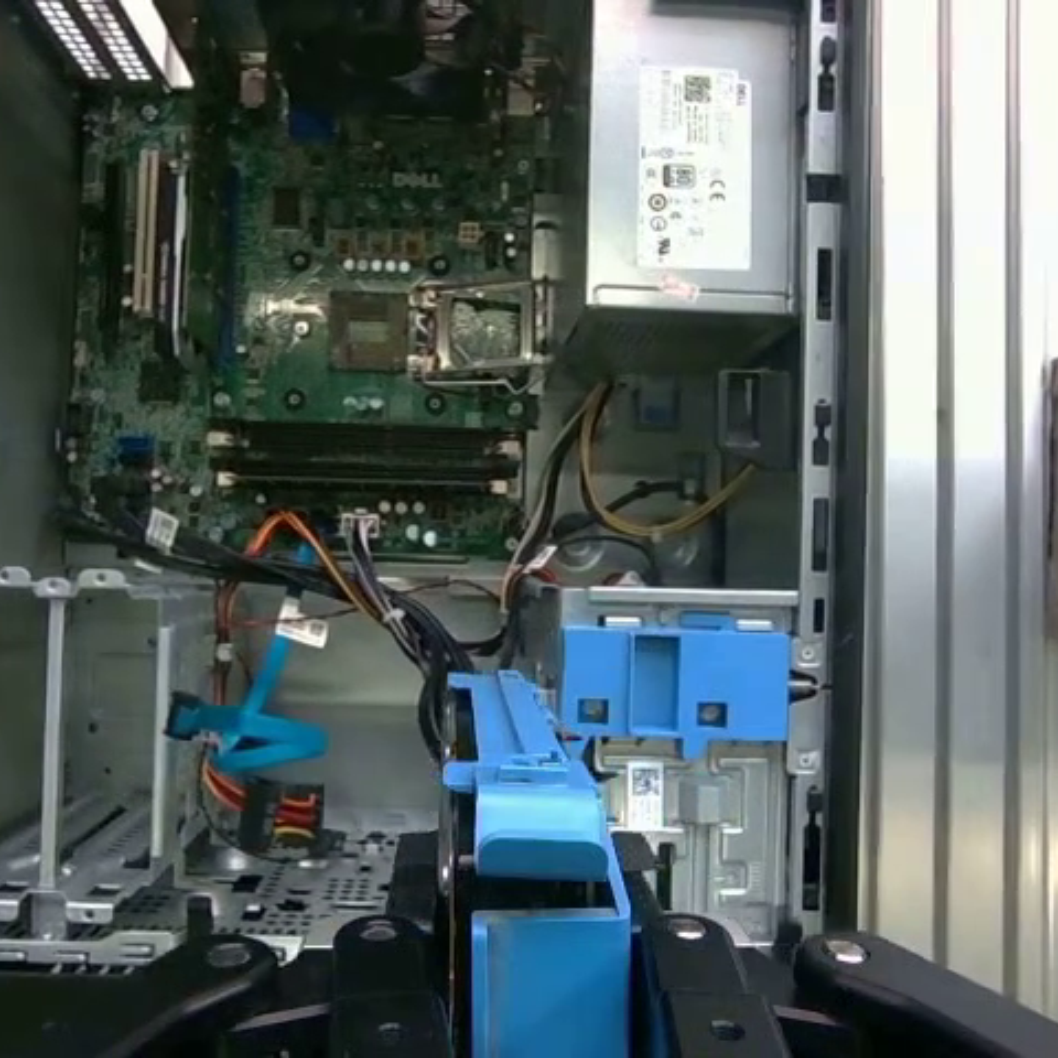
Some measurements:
Give your best guess for how wide the square chip located at x=369, y=325 is.
1.6 inches

If I drew a straight line from the green motherboard located at x=267, y=243 to the square chip located at x=369, y=325, how long would it be?
2.8 inches

